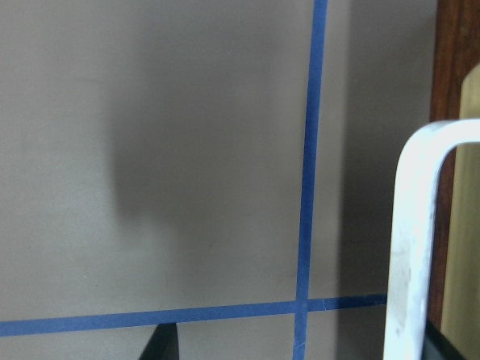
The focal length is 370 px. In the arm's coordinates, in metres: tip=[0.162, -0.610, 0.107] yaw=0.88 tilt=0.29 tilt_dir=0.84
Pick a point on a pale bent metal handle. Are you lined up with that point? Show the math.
Pale bent metal handle: at (425, 149)
Going straight down, the gripper lands at: (233, 256)
Error right in the picture ~ 0.039 m
Error up in the picture ~ 0.077 m
Picture right, in the arm's axes = (cos(yaw), sin(yaw)) = (cos(0.88), sin(0.88)) = (0.637, 0.771)
Picture up, in the arm's axes = (-sin(yaw), cos(yaw)) = (-0.771, 0.637)
Move = error right * picture right + error up * picture up = 0.039 * (0.637, 0.771) + 0.077 * (-0.771, 0.637) = (-0.035, 0.079) m
Target = tip + move = (0.162, -0.610) + (-0.035, 0.079) = (0.127, -0.531) m
Length of the move = sqrt((-0.035)**2 + 0.079**2) = 0.086 m
Lined up (within 0.02 m)? 0.086 >= 0.02, so no
